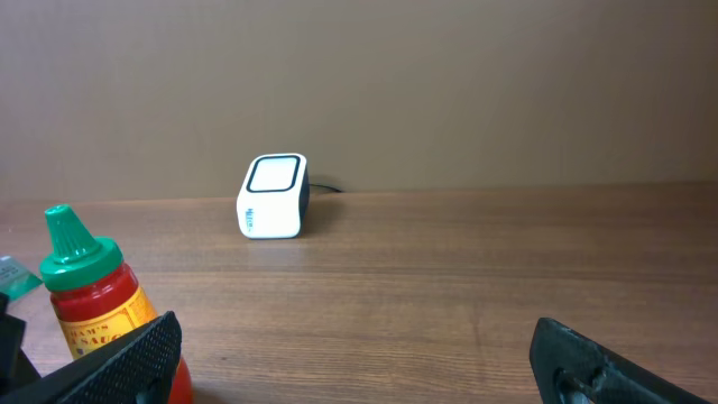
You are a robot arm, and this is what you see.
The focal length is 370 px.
Operator: Project the fingertip-to-bottle located at (103,308) vector onto the approach axis: how long is it?
a) 0.093 meters b) 0.253 meters c) 0.154 meters d) 0.057 meters
Robot: a
Operator: Does reaching the bottle located at (103,308) mean moving the hand left or right?
a) right b) left
Robot: b
